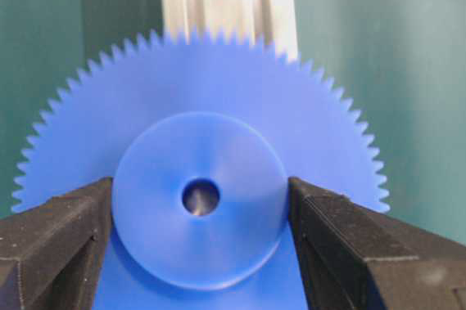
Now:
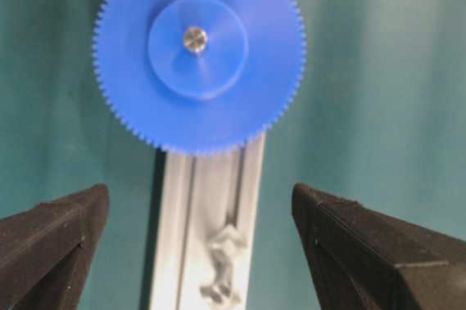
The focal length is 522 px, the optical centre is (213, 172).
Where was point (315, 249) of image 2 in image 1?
on the gripper
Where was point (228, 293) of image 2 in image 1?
out of view
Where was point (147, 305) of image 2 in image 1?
out of view
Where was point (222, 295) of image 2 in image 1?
out of view
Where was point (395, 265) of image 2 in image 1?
on the gripper
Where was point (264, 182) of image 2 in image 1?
hidden
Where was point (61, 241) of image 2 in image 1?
on the gripper
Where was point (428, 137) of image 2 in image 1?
out of view
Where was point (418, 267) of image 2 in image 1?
on the gripper
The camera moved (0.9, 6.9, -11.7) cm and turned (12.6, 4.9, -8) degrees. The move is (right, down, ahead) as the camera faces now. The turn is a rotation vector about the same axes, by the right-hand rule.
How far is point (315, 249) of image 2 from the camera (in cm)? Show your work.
Same point in image 1: it moves with the camera, so can't triangulate
Depth ≈ 14.4 cm
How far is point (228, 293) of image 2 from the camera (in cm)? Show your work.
Same point in image 1: out of view, so can't triangulate
Depth ≈ 31.1 cm
